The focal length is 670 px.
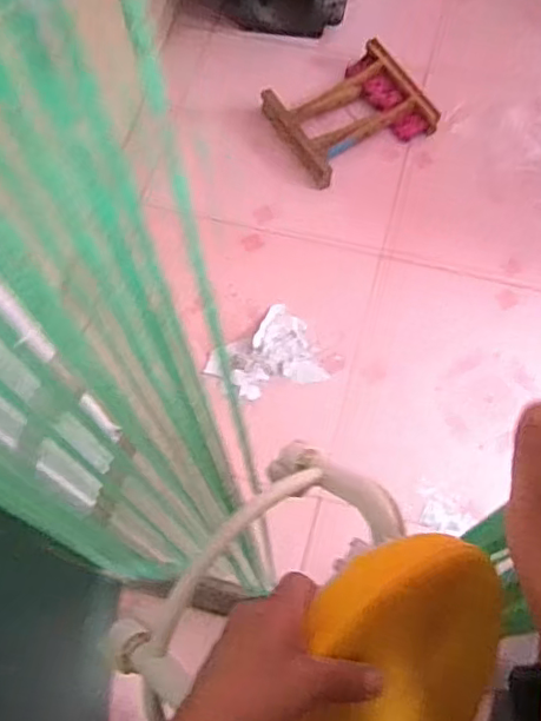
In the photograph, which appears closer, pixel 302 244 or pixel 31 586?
pixel 31 586

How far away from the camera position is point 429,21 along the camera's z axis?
71.50 inches

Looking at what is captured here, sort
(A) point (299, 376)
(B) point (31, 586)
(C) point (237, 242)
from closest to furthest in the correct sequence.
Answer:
1. (B) point (31, 586)
2. (A) point (299, 376)
3. (C) point (237, 242)

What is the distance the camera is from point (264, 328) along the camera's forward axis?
149.8 centimetres

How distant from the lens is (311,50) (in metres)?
1.822

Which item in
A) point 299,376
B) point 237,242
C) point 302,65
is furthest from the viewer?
point 302,65

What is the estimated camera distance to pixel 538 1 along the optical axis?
5.755 feet

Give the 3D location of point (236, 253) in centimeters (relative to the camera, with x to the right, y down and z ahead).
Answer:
(-7.9, -24.7, 159.9)

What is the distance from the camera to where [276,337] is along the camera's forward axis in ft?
4.877

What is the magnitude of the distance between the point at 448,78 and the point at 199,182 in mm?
690

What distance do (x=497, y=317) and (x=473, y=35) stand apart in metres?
0.772

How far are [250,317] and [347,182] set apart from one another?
0.419 meters

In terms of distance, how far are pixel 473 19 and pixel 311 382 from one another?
3.491ft

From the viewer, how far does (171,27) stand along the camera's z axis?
1.850 meters

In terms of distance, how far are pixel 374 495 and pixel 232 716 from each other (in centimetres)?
21.4

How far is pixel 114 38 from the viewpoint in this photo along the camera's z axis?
145.9cm

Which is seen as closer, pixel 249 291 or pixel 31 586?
pixel 31 586

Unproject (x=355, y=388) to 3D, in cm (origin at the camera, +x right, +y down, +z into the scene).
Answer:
(18.2, 6.0, 143.3)

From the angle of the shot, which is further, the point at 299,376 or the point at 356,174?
the point at 356,174

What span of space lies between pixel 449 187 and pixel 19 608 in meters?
1.315

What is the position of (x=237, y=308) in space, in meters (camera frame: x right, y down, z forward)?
(-0.074, -0.117, 1.536)

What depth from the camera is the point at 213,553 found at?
473 mm

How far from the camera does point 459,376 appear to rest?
142.9 centimetres
